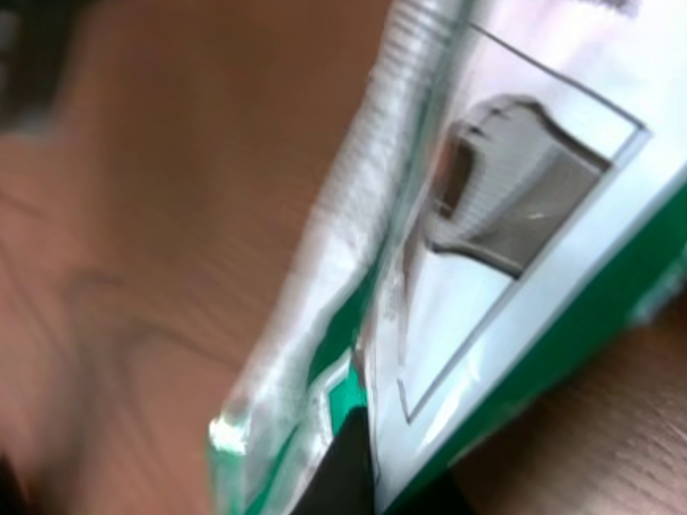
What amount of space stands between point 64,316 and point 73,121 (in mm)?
154

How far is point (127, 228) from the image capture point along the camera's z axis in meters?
0.339

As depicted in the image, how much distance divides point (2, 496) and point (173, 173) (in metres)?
0.300

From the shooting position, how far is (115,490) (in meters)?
0.309

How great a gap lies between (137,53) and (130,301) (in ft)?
0.563

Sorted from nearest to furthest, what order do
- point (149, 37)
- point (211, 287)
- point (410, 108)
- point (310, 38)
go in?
point (410, 108)
point (310, 38)
point (211, 287)
point (149, 37)

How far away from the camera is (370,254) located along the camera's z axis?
0.206m

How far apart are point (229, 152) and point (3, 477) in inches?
13.65

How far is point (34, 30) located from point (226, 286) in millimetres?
289

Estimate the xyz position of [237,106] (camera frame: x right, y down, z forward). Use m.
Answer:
(-0.055, -0.079, 0.276)

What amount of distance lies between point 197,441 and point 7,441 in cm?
26.4

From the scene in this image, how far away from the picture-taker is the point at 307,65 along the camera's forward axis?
0.801ft

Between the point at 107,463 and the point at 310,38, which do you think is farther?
the point at 107,463

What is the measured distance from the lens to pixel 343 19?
23.2cm

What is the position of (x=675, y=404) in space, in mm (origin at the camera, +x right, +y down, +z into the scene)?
(88, 39, 129)

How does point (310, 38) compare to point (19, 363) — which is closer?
point (310, 38)

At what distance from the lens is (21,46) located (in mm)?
399

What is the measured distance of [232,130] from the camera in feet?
0.905

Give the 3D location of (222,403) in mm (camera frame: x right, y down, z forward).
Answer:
(-58, 71, 254)

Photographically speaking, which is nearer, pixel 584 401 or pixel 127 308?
pixel 584 401

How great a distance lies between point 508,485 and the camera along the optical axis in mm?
156

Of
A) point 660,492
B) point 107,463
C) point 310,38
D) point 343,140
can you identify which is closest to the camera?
point 660,492

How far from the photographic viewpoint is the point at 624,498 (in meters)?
0.134
